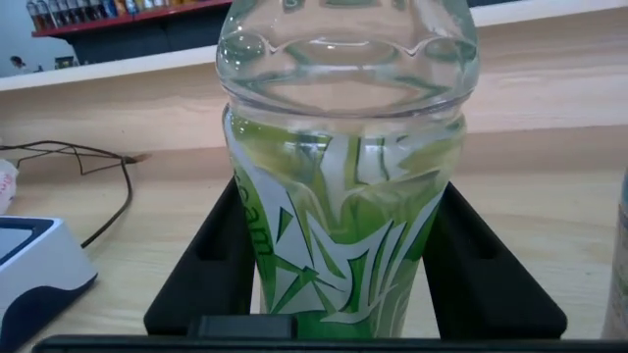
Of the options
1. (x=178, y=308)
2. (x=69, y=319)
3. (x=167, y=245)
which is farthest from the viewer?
(x=167, y=245)

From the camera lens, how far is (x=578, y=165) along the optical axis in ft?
1.147

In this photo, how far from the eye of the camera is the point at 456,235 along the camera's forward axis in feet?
0.285

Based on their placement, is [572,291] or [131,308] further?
[131,308]

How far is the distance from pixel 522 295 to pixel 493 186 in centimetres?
30.7

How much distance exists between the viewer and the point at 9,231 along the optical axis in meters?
0.266

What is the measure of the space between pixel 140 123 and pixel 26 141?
1.044ft

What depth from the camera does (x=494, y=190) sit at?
33.4 cm

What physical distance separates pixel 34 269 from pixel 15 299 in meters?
0.023

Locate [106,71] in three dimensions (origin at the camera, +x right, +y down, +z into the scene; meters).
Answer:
(-0.299, -0.150, 0.456)

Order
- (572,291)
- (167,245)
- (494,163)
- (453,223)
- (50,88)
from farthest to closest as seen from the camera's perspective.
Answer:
(50,88) > (494,163) > (167,245) > (572,291) > (453,223)

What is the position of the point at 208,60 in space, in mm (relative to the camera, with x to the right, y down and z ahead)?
(-137, -149, 412)

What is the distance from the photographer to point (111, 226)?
1.265 feet

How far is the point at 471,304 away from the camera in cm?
7.1

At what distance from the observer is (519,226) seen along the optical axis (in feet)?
0.928

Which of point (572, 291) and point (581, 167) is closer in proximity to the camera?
point (572, 291)

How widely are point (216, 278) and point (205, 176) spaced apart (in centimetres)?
42.7

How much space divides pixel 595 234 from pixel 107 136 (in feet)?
2.504

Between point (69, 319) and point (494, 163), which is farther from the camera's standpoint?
point (494, 163)

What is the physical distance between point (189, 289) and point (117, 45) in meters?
2.365

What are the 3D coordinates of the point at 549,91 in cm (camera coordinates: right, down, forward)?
(30.7, -10.9, 41.6)

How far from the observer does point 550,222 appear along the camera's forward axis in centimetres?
28.1

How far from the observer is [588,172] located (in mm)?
336
